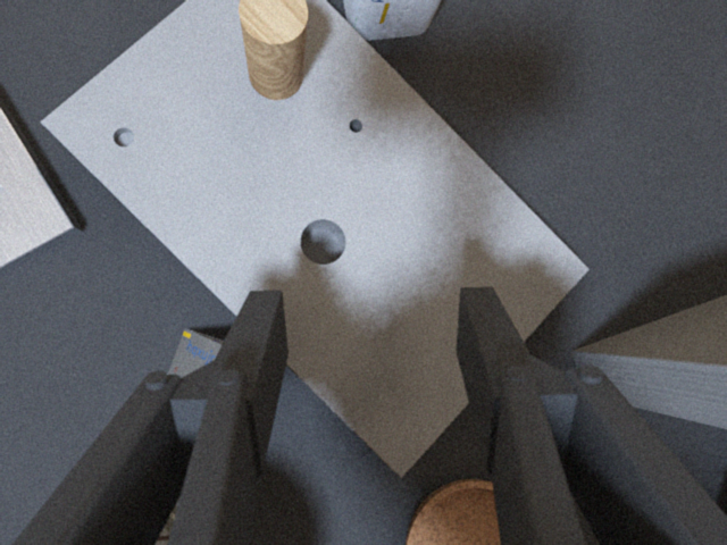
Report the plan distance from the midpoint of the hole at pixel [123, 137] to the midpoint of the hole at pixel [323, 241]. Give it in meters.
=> 0.085
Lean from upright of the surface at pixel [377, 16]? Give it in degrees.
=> 0
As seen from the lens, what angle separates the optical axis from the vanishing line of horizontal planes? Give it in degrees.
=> 80
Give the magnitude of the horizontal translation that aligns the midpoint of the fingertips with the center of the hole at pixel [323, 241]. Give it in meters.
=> 0.033
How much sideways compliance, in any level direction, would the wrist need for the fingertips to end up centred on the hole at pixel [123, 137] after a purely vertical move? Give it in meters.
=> 0.111
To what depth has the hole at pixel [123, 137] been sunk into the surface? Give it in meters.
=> 0.005
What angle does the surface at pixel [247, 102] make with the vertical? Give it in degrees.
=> 90
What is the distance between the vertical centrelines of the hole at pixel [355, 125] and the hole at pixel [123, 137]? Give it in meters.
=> 0.089
